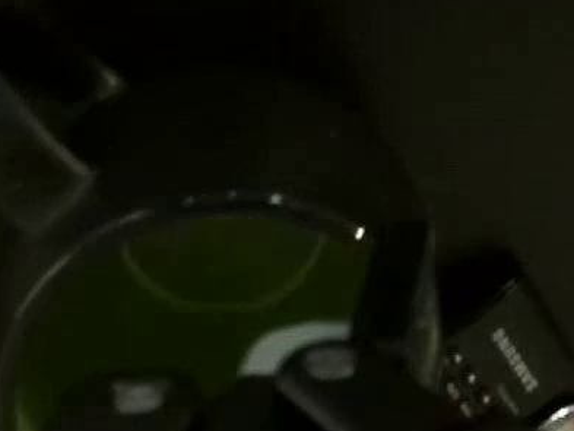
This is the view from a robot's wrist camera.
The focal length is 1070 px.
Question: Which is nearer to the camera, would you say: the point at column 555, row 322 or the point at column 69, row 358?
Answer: the point at column 69, row 358

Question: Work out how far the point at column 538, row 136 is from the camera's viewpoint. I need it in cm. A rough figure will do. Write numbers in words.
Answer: thirty-three centimetres

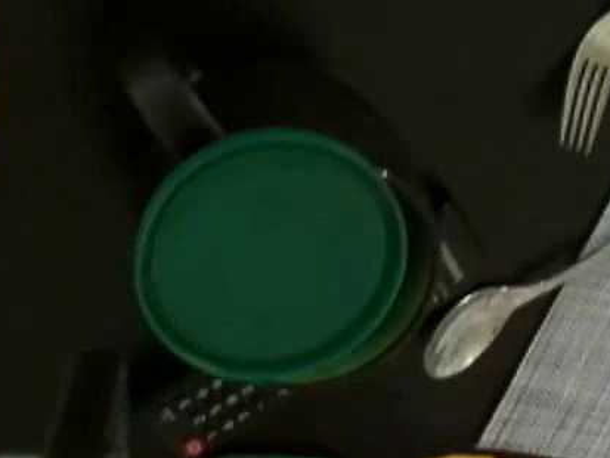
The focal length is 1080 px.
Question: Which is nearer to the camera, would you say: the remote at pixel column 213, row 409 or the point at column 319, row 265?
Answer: the point at column 319, row 265

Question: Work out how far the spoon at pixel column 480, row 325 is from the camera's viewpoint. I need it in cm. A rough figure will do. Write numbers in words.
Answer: fifty-two centimetres

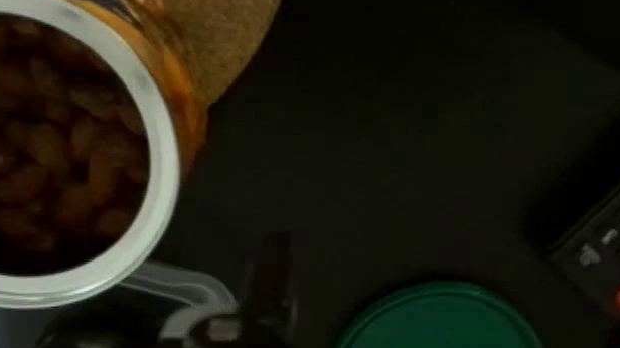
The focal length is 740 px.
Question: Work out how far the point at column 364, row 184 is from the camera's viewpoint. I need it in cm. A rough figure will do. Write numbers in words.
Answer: twenty-seven centimetres

